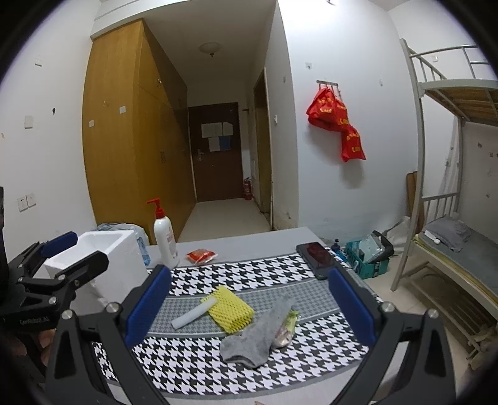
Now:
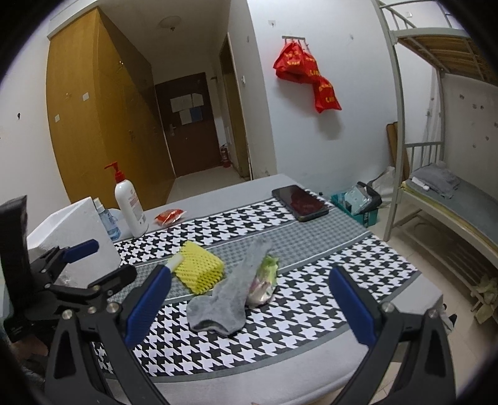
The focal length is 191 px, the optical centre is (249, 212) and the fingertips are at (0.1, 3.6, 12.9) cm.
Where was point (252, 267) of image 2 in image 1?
[279, 318]
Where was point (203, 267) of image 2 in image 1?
[237, 313]
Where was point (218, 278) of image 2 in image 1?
[247, 322]
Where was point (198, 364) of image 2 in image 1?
[226, 387]
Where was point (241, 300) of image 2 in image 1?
[267, 343]
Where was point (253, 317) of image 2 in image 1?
[273, 356]
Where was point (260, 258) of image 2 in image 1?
[286, 313]
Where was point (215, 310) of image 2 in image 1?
[245, 348]
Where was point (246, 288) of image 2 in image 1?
[272, 334]
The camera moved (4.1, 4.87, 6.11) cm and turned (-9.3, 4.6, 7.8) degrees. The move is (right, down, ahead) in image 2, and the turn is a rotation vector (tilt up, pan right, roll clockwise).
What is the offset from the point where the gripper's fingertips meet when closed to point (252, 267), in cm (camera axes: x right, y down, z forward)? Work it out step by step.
In image 1: (279, 318)
Lens distortion: too large to triangulate
Depth by eye ≈ 23.9 cm
Right of the camera ≈ 0.4 cm
Down from the camera ≈ 7.1 cm
From the fingertips = (right, down, depth) − fingertips = (0.4, 7.1, 23.9) − (0.1, 3.6, 12.9) = (0.3, 3.5, 11.0) cm
Is that point where the fingertips would close? no
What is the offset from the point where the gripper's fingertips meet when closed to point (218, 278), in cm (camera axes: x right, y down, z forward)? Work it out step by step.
In image 1: (247, 322)
Lens distortion: too large to triangulate
Depth by eye ≈ 26.9 cm
Right of the camera ≈ -4.6 cm
Down from the camera ≈ 9.9 cm
From the fingertips = (right, down, depth) − fingertips = (-4.6, 9.9, 26.9) − (0.1, 3.6, 12.9) = (-4.7, 6.3, 14.0) cm
Is that point where the fingertips would close? no
